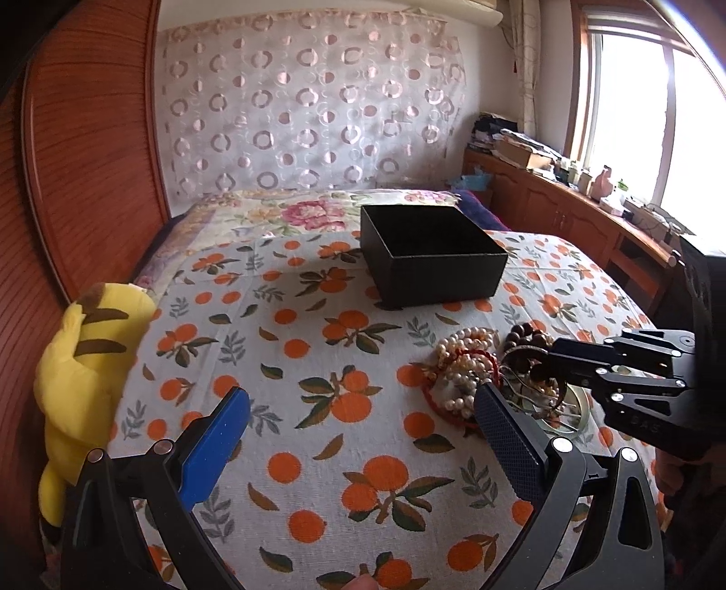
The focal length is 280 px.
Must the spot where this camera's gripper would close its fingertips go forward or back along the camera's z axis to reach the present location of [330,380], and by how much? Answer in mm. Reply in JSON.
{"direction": "forward", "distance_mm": 73}

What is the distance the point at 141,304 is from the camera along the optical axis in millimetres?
390

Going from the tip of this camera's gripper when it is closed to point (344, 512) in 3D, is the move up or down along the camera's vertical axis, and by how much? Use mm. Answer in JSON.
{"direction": "down", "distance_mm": 83}

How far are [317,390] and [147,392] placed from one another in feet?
0.488

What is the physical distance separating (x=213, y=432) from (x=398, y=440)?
12.6cm

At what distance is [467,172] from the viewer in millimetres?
2020

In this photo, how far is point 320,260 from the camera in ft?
1.079

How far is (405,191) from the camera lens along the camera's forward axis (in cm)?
137.8

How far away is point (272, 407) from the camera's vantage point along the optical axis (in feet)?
0.598

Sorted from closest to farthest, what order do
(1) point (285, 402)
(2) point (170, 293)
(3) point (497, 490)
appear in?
(3) point (497, 490) < (1) point (285, 402) < (2) point (170, 293)

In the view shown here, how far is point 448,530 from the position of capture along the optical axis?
11.9 centimetres

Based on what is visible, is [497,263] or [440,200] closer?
[497,263]

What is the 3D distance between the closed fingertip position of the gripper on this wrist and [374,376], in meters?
0.080

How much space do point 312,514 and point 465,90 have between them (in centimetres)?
252.9

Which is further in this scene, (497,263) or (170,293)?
(170,293)

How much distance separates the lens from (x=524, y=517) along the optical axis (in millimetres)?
118

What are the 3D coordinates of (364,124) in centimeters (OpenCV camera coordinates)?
(1.5, -136.1, 174.1)

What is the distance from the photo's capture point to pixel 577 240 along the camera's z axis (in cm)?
113.6

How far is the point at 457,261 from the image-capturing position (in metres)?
0.241

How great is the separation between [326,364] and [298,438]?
65 millimetres

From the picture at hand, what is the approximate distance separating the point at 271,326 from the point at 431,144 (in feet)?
7.202

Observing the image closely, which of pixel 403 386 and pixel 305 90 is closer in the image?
pixel 403 386

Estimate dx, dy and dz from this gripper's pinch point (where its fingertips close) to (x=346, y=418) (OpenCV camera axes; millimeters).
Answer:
(-11, 40, 49)

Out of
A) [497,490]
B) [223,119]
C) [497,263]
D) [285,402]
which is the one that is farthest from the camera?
[223,119]

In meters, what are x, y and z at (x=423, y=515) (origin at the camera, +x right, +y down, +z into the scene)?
(0.036, 0.121, 0.129)

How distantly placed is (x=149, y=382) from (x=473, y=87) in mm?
2573

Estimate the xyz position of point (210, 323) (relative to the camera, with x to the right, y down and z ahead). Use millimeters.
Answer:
(-147, 14, 241)
